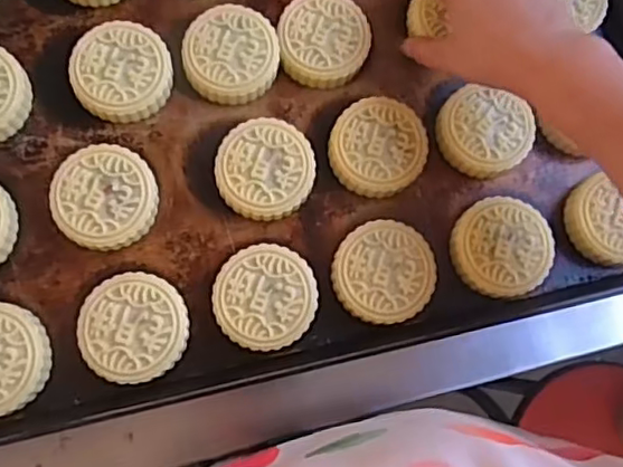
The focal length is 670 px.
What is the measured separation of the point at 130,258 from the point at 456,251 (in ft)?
0.767

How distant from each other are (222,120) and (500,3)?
21.5cm

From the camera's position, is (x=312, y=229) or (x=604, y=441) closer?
(x=312, y=229)

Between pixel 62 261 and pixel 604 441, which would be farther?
pixel 604 441

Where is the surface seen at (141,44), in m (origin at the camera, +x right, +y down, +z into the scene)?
(-0.124, -0.138, 0.482)

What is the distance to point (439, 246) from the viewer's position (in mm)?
501

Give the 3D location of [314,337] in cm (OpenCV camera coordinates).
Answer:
(0.2, 7.4, 48.1)

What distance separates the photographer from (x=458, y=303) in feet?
1.633

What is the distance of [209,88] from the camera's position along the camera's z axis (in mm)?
487

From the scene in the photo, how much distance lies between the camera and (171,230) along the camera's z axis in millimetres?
484

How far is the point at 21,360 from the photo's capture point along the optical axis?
17.07 inches

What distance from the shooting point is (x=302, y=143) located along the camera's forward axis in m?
0.481

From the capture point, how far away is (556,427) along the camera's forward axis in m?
0.928

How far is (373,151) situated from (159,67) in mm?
167

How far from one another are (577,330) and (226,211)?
29.0 centimetres

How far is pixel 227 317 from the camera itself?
452 mm

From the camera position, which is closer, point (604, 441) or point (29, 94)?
point (29, 94)

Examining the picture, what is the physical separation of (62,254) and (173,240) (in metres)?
0.078

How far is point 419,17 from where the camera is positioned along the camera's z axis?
1.669ft

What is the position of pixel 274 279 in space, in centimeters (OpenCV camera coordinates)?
(-2.5, 3.1, 45.8)

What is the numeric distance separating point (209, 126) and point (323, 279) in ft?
0.469
